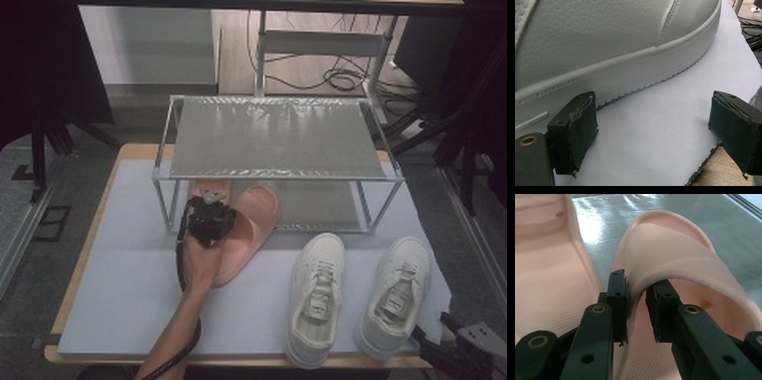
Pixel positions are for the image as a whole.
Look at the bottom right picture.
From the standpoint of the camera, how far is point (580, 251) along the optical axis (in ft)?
0.535

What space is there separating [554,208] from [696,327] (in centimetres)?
21.5

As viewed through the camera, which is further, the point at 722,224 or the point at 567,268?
the point at 722,224

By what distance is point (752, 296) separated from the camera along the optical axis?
21.2 centimetres

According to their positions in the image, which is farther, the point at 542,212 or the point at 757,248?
the point at 757,248

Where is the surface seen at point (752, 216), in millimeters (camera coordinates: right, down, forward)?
(212, -133, 330)

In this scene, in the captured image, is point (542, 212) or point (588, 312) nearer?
point (588, 312)

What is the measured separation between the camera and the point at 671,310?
0.263ft

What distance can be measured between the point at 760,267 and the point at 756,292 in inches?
1.94

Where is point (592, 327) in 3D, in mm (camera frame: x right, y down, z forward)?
(-17, 15, 62)

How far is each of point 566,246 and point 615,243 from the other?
72mm

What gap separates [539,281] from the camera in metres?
0.132

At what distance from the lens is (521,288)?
12.6cm

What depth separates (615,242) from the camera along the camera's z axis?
0.222 meters

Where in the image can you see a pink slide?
(678, 271)

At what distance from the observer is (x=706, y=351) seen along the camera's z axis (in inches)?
2.09

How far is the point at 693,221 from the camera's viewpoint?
11.14 inches
